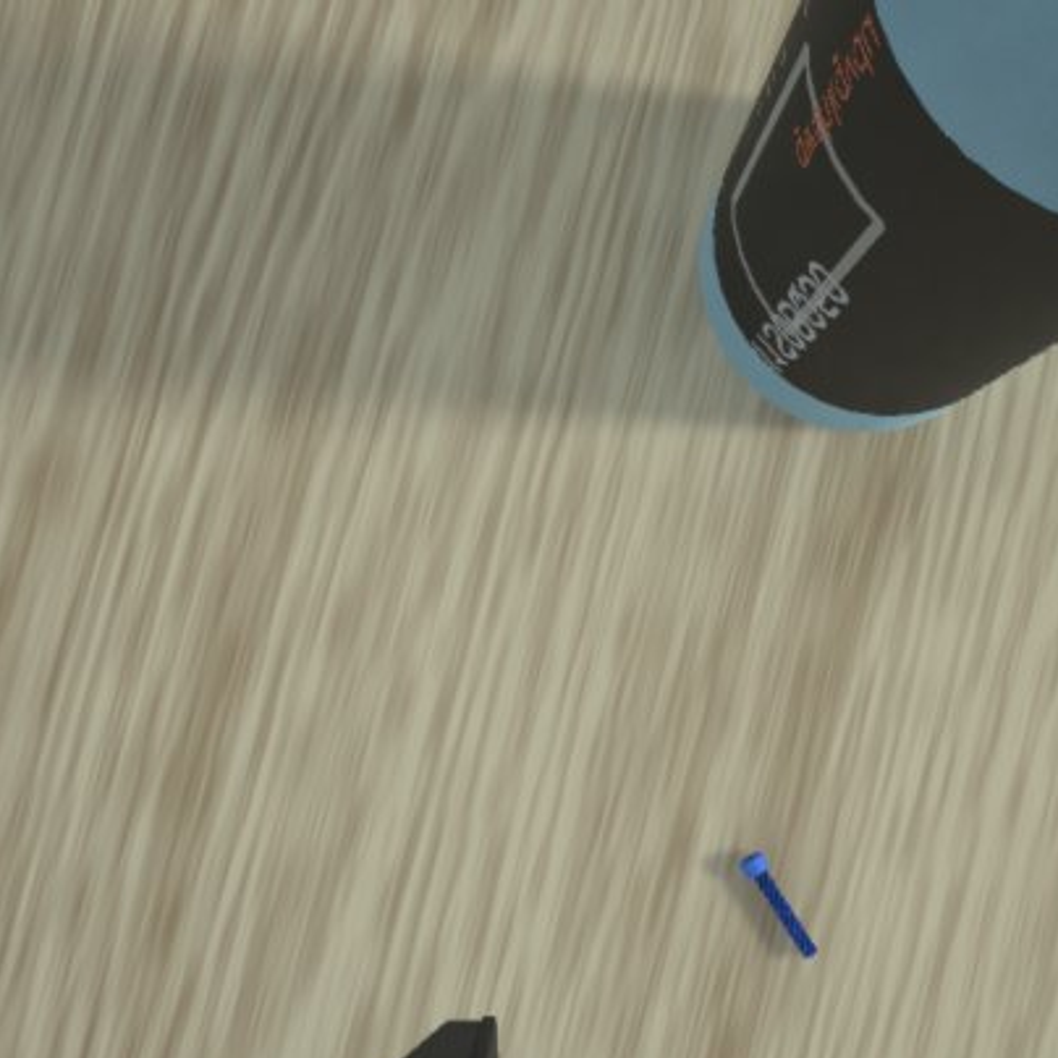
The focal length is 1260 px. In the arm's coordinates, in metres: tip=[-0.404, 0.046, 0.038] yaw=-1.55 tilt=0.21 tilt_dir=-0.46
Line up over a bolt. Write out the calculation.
Bolt: at (776, 899)
Where the gripper would land: (733, 890)
Gap right in the image ≈ 0.007 m
Gap up in the image ≈ -0.001 m
Image right, in the arm's axes = (cos(yaw), sin(yaw)) = (cos(-1.55), sin(-1.55)) = (0.021, -1.000)
Image up, in the arm's axes = (-sin(yaw), cos(yaw)) = (1.000, 0.021)
Move = gap right · image right + gap up · image up = 0.007 · (0.021, -1.000) + (-0.001) · (1.000, 0.021) = (-0.001, -0.007) m
New position = tip + move = (-0.404, 0.046) + (-0.001, -0.007) = (-0.405, 0.039) m
Length of the move = √((-0.001)² + (-0.007)²) = 0.007 m
Already lined up (within 0.02 m)? 0.007 < 0.02, so yes
